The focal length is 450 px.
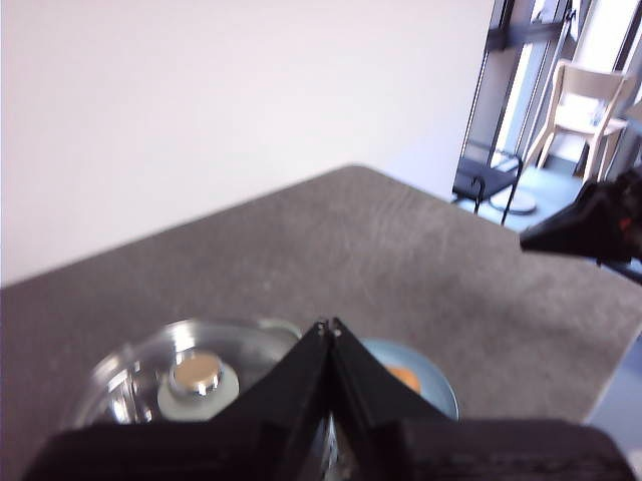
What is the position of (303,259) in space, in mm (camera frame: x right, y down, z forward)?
(-48, 34, 870)

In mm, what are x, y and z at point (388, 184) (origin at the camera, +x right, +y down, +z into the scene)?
(158, -148, 1191)

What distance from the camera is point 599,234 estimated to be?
36.7cm

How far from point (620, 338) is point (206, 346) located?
0.66 meters

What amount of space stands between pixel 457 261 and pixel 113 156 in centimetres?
66.6

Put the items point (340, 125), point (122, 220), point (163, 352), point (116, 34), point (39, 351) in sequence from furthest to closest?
point (340, 125) > point (122, 220) > point (116, 34) > point (39, 351) > point (163, 352)

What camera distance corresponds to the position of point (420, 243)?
955mm

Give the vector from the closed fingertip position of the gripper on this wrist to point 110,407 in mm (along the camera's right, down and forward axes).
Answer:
(-210, 134, 310)

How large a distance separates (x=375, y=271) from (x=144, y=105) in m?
0.51

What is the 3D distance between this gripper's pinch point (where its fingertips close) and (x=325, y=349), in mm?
25

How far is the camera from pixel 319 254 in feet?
2.91

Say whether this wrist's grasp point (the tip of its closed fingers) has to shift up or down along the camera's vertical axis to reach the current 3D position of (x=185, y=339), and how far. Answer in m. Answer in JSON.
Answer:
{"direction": "down", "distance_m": 0.079}

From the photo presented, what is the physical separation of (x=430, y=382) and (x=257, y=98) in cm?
66.5

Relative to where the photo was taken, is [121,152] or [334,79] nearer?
[121,152]

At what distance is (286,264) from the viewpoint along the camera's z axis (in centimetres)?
85.3

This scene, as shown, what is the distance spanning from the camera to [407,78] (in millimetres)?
1310

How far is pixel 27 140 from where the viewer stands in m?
0.69

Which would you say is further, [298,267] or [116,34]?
[298,267]

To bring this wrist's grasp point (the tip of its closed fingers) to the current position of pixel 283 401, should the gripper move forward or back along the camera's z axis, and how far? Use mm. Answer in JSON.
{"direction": "back", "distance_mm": 49}

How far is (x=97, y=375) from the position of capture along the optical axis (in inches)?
17.78

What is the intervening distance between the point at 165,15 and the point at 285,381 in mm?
811

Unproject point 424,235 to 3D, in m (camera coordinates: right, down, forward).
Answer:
(0.208, -0.011, 0.980)

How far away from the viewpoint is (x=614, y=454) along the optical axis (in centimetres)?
5.2

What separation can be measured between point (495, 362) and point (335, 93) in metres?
0.74

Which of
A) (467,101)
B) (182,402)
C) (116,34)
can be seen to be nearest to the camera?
(182,402)

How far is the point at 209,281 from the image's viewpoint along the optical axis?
0.79 m

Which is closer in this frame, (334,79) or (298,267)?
(298,267)
